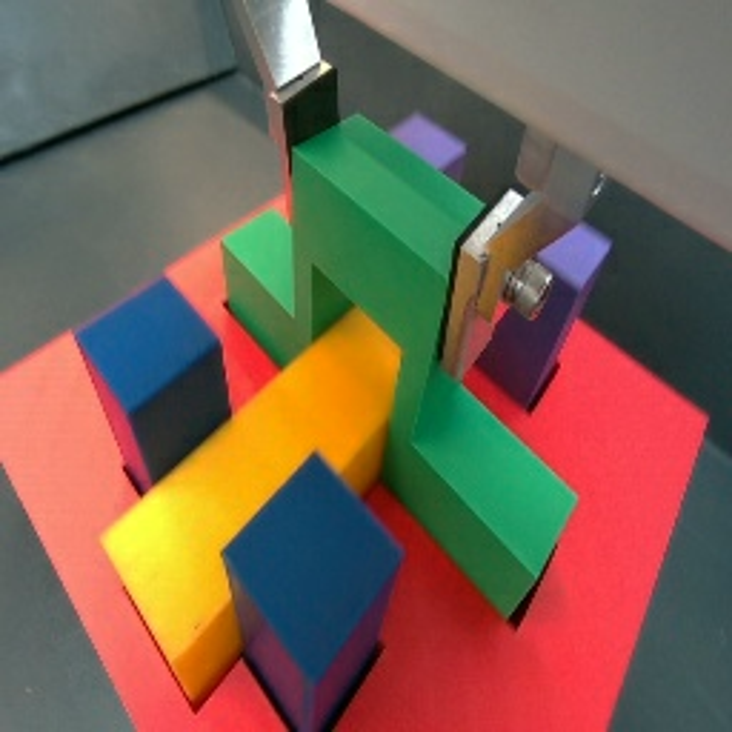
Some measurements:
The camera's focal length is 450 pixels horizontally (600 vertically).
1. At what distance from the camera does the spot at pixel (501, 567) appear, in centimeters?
Approximately 13.8 centimeters.
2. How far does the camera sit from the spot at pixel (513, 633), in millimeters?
Roughly 151 millimeters from the viewpoint.
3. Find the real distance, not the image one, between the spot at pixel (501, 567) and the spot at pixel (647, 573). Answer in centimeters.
The distance is about 7.1 centimeters.
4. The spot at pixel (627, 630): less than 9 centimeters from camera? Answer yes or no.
no
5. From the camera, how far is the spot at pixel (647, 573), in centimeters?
Around 16.7 centimeters.
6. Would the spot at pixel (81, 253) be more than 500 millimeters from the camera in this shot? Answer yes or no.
no
